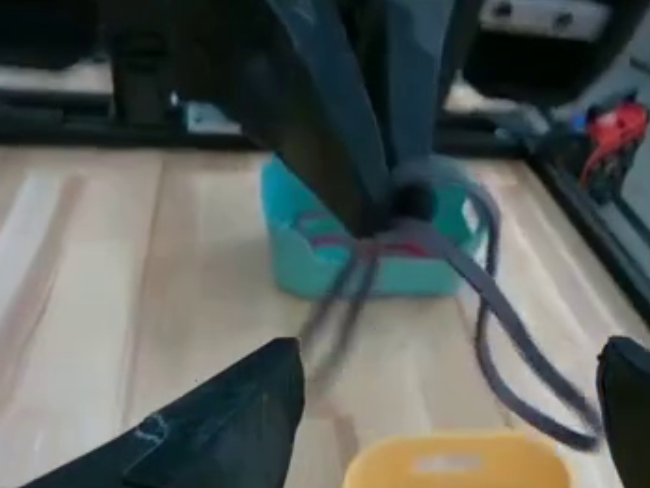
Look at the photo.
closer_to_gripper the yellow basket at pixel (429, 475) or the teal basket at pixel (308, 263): the yellow basket
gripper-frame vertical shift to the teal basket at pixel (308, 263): 81 mm down
